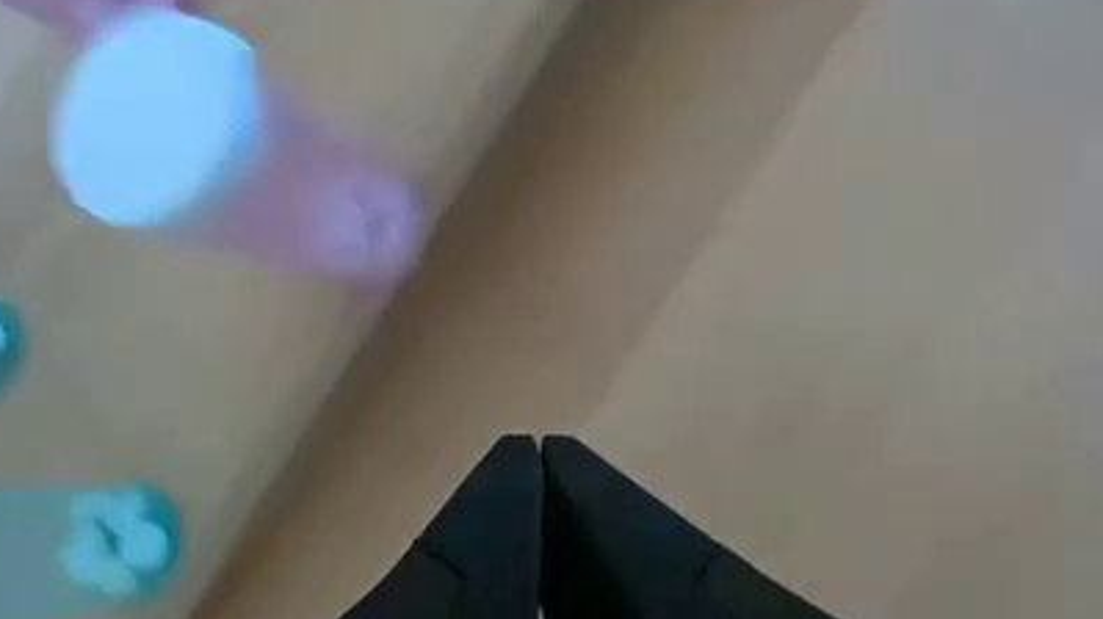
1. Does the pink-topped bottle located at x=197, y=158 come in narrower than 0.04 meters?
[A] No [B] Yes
[B]
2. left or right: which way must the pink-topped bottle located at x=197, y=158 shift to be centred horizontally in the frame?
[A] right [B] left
[A]
